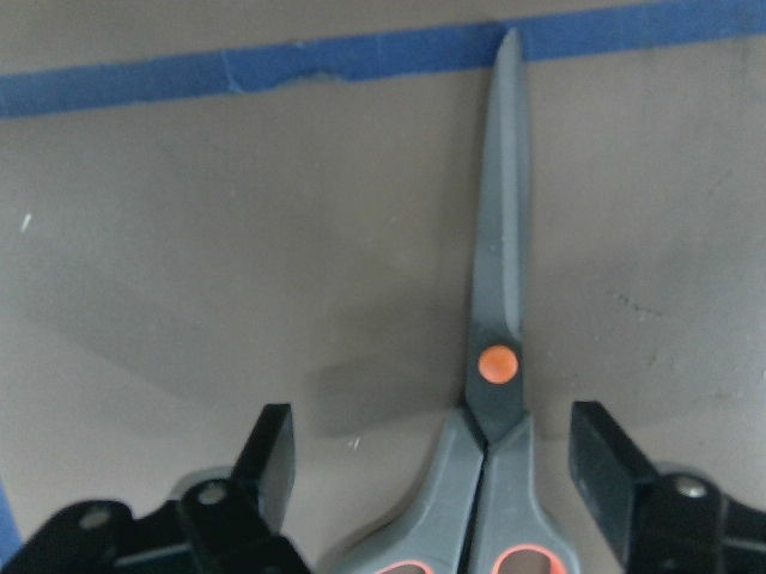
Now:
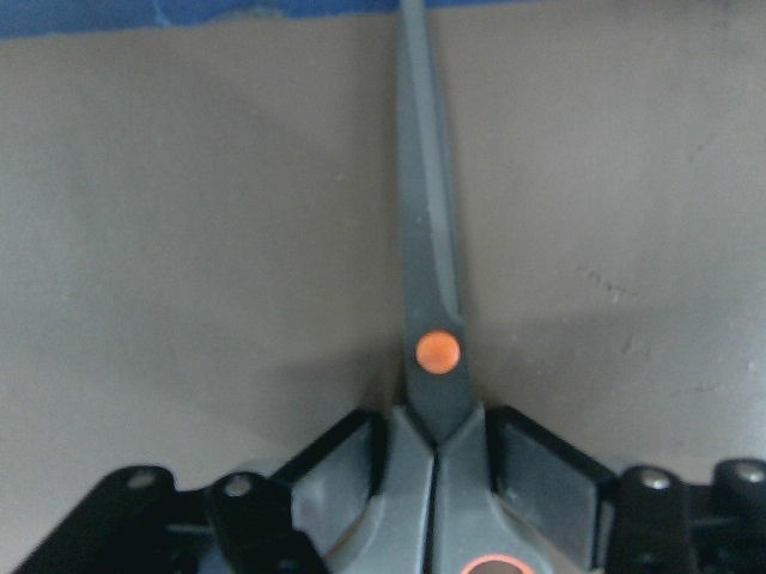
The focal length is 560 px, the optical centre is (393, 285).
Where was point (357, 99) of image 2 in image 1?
[408, 151]
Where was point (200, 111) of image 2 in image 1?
[268, 166]
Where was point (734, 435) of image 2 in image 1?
[750, 435]
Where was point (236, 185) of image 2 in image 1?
[301, 229]
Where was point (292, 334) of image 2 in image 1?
[352, 356]
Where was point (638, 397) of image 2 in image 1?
[663, 404]
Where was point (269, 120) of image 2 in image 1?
[330, 171]
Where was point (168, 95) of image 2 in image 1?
[240, 152]
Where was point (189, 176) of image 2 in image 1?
[260, 222]
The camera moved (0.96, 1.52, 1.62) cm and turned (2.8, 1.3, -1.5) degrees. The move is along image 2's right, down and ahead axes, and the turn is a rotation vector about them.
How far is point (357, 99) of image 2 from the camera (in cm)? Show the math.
Match in image 1: (408, 151)
Lens distortion: small
With the camera's turn undone = (408, 151) rotated by (-2.8, -1.3, 1.5) degrees = (398, 180)
Parallax in y = 180 - 99 = 81 px
Pixels from centre = 180 - 285 = -105 px
Depth = (focal length * move down - pixels from centre * move ahead) / parallax = (560 * 1.52 - (-105) * 1.62) / 81 = (851.2 - (-170.1)) / 81 = 1021.3 / 81 = 12.6 cm
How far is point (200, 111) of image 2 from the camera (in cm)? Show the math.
Match in image 1: (268, 166)
Lens distortion: small
With the camera's turn undone = (268, 166) rotated by (-2.8, -1.3, 1.5) degrees = (259, 190)
Parallax in y = 190 - 111 = 79 px
Pixels from centre = 190 - 285 = -95 px
Depth = (focal length * move down - pixels from centre * move ahead) / parallax = (560 * 1.52 - (-95) * 1.62) / 79 = (851.2 - (-153.9)) / 79 = 1005.1 / 79 = 12.7 cm
